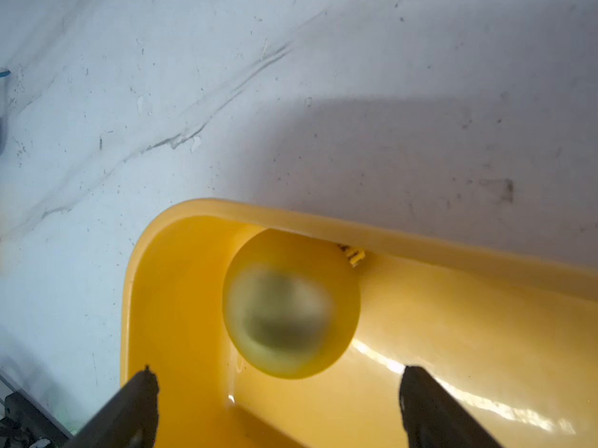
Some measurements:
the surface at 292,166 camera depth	16.5 cm.
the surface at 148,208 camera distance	21.5 cm.
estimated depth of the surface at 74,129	24.1 cm.
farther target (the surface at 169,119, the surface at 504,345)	The surface at 169,119.
